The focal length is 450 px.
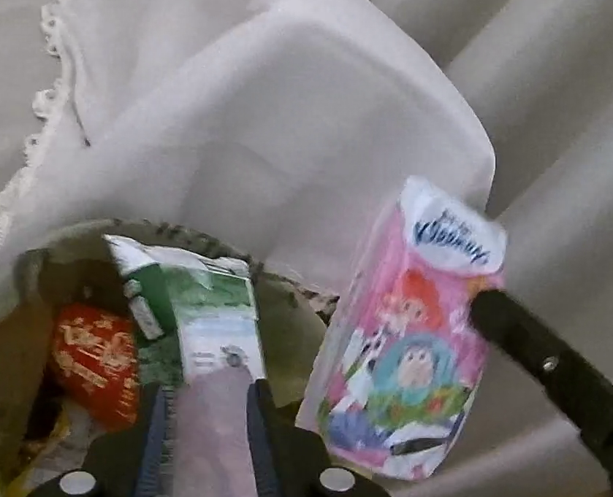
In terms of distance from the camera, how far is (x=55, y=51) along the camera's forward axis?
14.10 inches

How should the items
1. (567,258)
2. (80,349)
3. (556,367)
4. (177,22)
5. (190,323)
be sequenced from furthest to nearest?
(567,258)
(177,22)
(80,349)
(190,323)
(556,367)

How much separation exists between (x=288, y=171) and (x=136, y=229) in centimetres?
10.6

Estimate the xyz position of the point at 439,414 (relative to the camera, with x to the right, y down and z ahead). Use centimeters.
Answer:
(5.4, 6.2, 16.2)

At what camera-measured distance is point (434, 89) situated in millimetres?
298

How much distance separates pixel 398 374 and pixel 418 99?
0.192 meters

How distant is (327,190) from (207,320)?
165 mm

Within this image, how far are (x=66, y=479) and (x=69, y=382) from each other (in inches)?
6.22

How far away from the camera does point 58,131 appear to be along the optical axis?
295 millimetres

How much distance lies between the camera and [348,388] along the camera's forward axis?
0.161 m

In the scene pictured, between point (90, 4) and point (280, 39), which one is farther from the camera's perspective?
point (90, 4)

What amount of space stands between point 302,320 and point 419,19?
1.290ft

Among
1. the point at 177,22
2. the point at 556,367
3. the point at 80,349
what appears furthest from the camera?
the point at 177,22

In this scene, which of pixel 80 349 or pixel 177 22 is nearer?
pixel 80 349

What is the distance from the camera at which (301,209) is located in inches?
12.73

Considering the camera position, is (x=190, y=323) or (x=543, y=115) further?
(x=543, y=115)

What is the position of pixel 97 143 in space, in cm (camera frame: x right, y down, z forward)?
(-10.5, -5.7, 21.0)

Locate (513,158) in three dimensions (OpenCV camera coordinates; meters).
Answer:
(0.207, -0.090, 0.404)

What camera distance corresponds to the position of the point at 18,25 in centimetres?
34.8

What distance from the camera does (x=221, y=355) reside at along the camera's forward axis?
0.582 ft

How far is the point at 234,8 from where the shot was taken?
226mm

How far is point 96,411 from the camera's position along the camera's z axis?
199 millimetres

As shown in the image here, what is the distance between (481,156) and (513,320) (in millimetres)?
231
